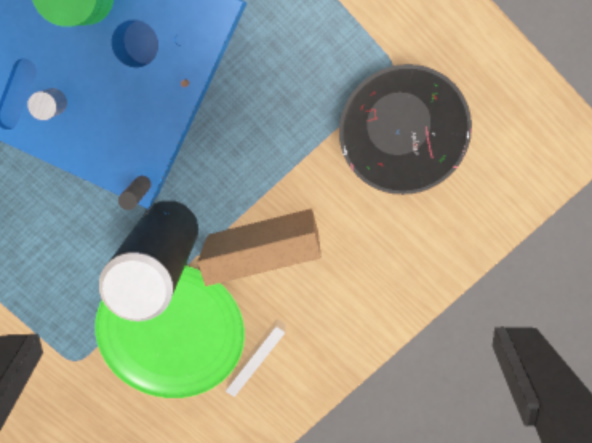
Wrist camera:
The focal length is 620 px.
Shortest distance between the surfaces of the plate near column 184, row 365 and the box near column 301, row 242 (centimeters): 1.4
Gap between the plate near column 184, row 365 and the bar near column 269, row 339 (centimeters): 0.6
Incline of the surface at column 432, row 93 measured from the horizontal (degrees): 51
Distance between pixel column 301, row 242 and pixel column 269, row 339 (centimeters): 13.1
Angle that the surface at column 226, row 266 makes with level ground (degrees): 0
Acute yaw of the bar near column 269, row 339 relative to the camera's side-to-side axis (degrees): 54
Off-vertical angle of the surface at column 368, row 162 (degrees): 37
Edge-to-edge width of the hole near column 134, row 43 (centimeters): 3.7
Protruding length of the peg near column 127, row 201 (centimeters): 4.8
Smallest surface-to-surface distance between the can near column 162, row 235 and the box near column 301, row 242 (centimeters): 0.8
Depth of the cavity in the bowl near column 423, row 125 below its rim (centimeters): 3.3
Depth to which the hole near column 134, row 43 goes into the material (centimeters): 3.8
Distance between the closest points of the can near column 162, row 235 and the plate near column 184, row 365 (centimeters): 0.6
